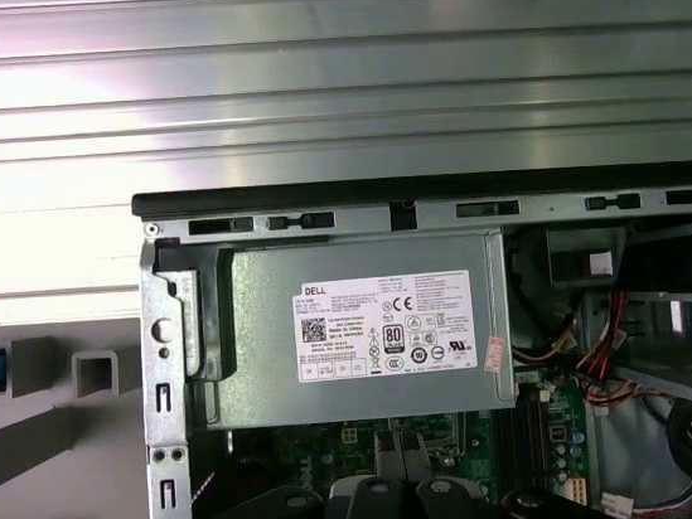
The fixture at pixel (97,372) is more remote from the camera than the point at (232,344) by 131 mm.
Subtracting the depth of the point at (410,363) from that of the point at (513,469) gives 128 mm.
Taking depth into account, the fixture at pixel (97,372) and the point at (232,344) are 183 mm apart.
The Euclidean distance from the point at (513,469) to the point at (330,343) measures 209 mm.
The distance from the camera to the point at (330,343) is 215 mm.
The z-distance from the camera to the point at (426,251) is 216 mm.
